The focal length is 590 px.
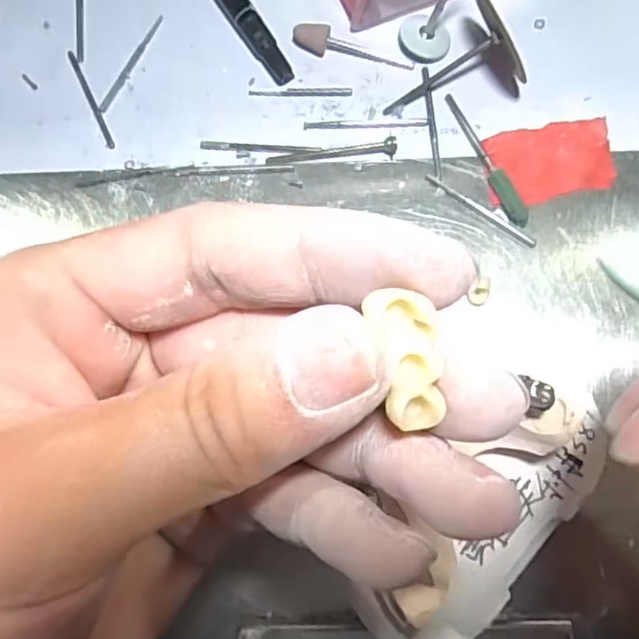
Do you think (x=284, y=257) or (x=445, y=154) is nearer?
(x=284, y=257)

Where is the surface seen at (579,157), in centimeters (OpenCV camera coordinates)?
(9.0, -5.6, 20.5)

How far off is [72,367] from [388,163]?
0.458ft

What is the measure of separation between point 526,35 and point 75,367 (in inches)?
7.82

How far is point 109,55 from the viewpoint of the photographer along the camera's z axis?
228 mm

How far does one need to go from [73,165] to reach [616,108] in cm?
19.7

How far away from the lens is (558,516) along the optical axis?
155mm

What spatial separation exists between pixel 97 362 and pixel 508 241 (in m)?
0.14

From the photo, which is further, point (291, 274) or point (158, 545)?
point (158, 545)

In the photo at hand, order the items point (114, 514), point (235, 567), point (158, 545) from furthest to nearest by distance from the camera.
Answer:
point (235, 567)
point (158, 545)
point (114, 514)

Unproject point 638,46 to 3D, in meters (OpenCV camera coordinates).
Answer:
(0.117, -0.100, 0.217)

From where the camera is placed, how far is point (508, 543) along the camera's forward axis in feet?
0.51

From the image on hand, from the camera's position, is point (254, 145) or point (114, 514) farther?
point (254, 145)

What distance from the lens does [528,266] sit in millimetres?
198

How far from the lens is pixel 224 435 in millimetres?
92

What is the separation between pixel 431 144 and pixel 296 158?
0.05 m

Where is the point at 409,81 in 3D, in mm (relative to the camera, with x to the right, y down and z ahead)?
(33, -87, 217)

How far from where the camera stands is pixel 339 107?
218mm

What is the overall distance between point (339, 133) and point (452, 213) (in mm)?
50

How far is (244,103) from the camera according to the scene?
21.9 centimetres

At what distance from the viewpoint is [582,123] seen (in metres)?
0.21

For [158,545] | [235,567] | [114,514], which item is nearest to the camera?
[114,514]

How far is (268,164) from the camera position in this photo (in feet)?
0.70
